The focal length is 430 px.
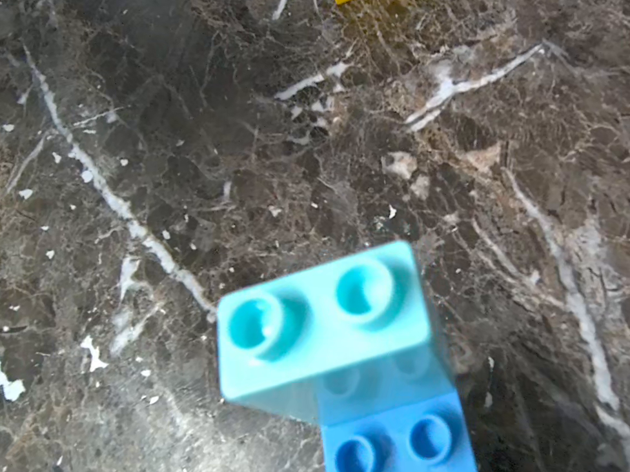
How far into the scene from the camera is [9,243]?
0.845ft

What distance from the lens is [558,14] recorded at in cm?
19.6

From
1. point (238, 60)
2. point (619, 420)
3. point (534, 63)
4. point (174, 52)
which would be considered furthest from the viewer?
point (174, 52)

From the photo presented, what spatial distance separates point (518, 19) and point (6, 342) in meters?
0.28

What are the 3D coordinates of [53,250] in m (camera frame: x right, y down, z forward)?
(-0.121, 0.009, 0.244)

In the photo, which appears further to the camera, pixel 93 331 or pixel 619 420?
pixel 93 331

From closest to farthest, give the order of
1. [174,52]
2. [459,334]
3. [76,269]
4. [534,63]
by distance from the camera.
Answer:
[459,334] < [534,63] < [76,269] < [174,52]

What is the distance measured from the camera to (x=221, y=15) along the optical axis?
0.28 m

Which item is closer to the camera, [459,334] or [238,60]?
[459,334]

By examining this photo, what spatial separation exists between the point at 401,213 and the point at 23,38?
292mm

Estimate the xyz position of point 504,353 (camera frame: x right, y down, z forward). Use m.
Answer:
(0.067, 0.038, 0.140)

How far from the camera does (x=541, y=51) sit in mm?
190

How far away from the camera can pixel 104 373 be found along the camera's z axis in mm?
200

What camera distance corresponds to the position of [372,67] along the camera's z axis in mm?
223

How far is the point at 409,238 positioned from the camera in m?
0.17

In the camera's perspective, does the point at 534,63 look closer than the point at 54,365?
Yes

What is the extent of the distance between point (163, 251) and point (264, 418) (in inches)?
3.60

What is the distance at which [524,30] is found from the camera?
0.652 ft

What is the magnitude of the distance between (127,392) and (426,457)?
5.86 inches

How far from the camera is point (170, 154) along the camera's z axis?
0.804 feet

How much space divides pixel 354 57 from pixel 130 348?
163mm

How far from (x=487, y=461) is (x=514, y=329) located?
4.3cm

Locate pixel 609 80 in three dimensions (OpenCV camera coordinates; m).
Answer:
(0.126, -0.063, 0.171)
